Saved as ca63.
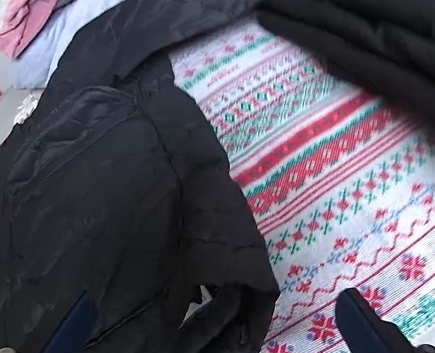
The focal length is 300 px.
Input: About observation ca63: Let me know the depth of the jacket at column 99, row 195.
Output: About 24.2 cm.
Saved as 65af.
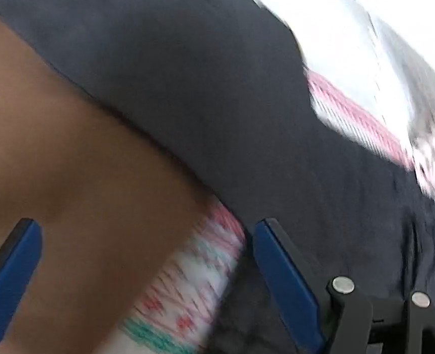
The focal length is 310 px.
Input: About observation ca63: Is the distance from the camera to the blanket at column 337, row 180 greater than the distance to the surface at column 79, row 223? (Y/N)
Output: N
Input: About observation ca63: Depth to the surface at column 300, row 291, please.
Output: Depth: 15.4 cm.
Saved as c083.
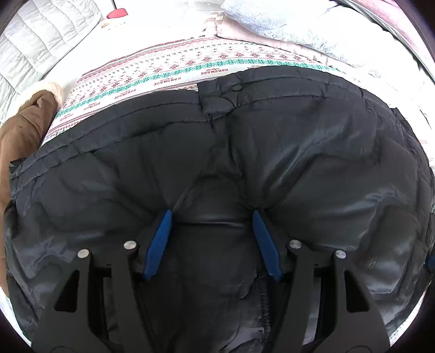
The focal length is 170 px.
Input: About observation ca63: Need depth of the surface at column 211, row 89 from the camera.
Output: It's about 31.1 cm away.
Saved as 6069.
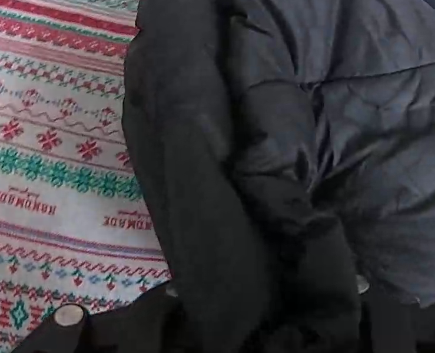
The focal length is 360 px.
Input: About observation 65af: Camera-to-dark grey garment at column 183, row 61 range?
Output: 19.7 cm, roughly.
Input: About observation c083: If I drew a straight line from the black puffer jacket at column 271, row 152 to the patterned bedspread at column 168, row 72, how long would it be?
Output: Estimated: 22.5 cm.
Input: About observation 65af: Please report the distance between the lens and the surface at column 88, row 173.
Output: 14.9 cm from the camera.
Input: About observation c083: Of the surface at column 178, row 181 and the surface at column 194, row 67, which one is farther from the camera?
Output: The surface at column 194, row 67, by depth.
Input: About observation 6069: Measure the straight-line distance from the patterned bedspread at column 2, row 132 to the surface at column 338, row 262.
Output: Around 21.2 cm.
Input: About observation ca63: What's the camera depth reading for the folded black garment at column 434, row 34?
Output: It's 12.6 cm away.
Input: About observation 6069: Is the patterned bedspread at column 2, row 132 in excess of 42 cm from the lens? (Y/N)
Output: N
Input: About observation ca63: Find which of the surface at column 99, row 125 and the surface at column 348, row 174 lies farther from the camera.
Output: The surface at column 99, row 125, by depth.
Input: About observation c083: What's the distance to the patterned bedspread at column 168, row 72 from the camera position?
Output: Roughly 23.8 cm from the viewpoint.
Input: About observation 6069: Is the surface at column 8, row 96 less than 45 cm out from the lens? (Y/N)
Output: Y
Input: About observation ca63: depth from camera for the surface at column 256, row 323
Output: Somewhere near 14.3 cm.
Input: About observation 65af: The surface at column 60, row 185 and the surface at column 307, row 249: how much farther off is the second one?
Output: 13.0 cm behind.
